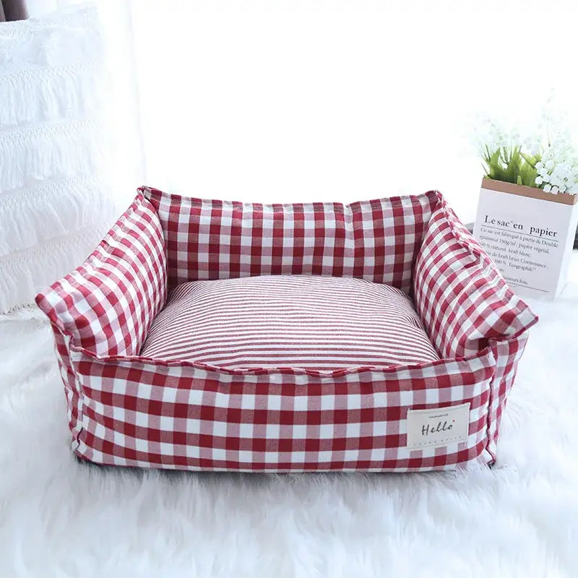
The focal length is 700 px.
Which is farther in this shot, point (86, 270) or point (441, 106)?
point (441, 106)

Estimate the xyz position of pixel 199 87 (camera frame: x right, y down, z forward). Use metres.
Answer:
(-0.24, -0.53, 1.86)

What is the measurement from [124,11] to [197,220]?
2.32ft

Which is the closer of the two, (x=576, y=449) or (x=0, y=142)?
(x=576, y=449)

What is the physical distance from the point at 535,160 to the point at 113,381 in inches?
43.9

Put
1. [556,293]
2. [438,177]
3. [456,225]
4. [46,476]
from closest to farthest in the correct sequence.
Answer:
[46,476], [456,225], [556,293], [438,177]

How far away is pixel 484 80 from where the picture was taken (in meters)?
1.88

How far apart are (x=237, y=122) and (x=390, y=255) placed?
0.71m

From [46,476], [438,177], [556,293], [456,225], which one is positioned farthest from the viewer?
[438,177]

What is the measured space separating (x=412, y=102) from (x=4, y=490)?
140 centimetres

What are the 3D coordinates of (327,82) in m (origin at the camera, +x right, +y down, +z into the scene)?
(0.10, -0.55, 1.86)

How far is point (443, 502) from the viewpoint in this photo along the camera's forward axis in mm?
1015

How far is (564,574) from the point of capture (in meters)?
0.91

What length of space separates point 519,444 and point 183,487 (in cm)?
54

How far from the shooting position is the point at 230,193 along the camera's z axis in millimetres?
2006

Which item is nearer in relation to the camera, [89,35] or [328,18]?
[89,35]

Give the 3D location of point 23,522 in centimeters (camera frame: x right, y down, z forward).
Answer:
(-37, 32, 98)

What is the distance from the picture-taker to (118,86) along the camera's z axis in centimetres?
173

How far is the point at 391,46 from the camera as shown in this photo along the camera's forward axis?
5.98 feet

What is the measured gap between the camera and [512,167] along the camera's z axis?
1636 mm

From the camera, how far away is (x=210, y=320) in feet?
3.87

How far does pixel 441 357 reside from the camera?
1177 mm

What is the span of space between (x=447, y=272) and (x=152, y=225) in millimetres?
562
